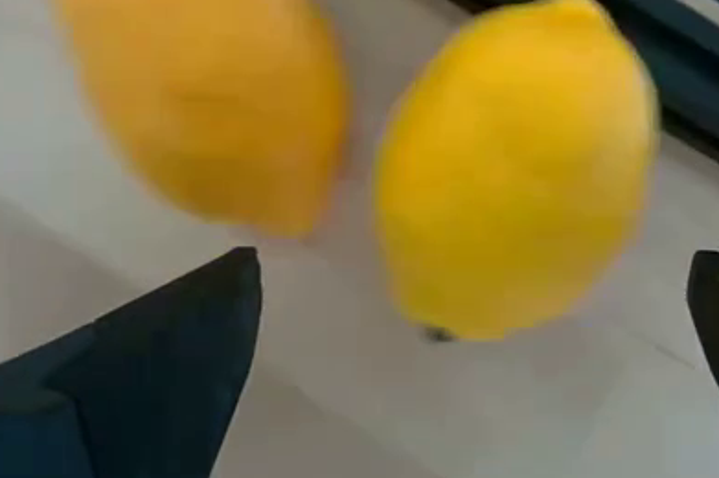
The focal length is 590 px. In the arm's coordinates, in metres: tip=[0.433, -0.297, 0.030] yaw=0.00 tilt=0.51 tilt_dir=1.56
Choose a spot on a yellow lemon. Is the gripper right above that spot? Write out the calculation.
Yellow lemon: pixel (519, 140)
Spot straight below the gripper: (472, 282)
Gap right in the picture: about 0.008 m
Gap up in the picture: about 0.025 m
Picture right, in the arm's axes = (cos(yaw), sin(yaw)) = (cos(0.00), sin(0.00)) = (1.000, 0.000)
Picture up, in the arm's axes = (-sin(yaw), cos(yaw)) = (0.000, 1.000)
Move = gap right * picture right + gap up * picture up = 0.008 * (1.000, 0.000) + 0.025 * (0.000, 1.000) = (0.008, 0.025) m
Target = tip + move = (0.433, -0.297) + (0.008, 0.025) = (0.441, -0.272) m
Distance to move = sqrt(0.008^2 + 0.025^2) = 0.026 m
Lined up (within 0.02 m)? 0.026 >= 0.02, so no
